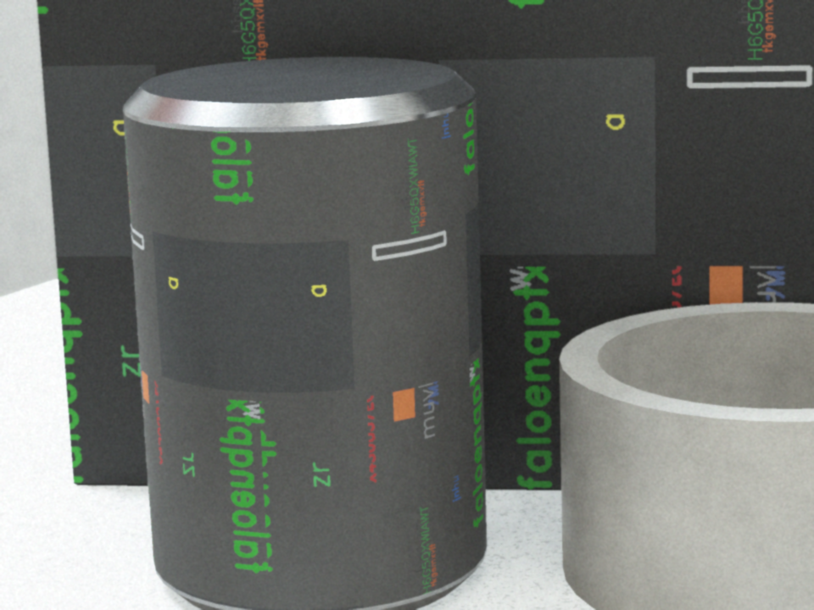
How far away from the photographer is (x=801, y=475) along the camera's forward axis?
1.335ft

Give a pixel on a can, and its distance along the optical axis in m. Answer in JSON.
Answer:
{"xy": [309, 331], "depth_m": 0.416}

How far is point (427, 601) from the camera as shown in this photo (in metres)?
0.44

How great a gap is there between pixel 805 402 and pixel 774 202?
0.154ft

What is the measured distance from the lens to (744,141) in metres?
0.48

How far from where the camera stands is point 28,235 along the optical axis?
289.0 cm

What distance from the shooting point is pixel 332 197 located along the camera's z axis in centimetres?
41.0

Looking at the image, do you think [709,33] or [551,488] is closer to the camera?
[709,33]

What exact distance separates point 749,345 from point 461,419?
84 mm

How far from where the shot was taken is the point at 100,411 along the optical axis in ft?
1.71

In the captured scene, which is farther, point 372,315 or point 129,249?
point 129,249

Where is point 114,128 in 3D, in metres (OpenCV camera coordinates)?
(-0.070, -0.042, 0.503)

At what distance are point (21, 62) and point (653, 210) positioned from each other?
242.9 cm

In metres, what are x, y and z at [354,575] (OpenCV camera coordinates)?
(-0.011, 0.056, 0.430)

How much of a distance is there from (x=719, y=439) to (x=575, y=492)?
1.74 inches

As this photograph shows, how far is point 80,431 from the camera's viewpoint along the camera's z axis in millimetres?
524

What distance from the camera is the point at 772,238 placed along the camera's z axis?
490 mm

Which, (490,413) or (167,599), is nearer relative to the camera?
(167,599)
